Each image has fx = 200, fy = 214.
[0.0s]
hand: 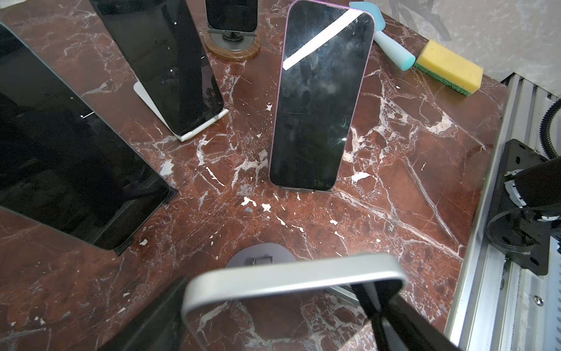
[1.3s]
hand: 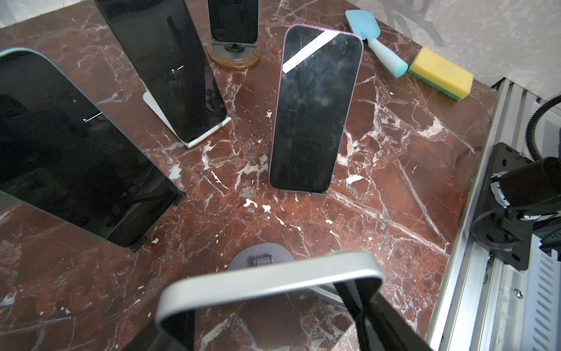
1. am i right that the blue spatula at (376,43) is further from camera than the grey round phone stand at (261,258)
Yes.
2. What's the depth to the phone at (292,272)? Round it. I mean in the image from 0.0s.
6 centimetres.
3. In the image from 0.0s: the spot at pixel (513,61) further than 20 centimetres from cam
Yes.
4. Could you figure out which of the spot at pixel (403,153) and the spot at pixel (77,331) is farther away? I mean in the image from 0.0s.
The spot at pixel (403,153).
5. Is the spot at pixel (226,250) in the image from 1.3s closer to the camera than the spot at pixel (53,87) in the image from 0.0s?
No.
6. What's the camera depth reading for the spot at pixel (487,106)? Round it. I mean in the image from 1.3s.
40 centimetres.
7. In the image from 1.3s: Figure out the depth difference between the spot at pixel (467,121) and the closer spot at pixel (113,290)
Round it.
18 centimetres.
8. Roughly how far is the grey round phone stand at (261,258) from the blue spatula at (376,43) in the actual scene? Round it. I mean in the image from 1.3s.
45 centimetres.
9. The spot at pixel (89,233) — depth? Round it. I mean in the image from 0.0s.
15 centimetres.
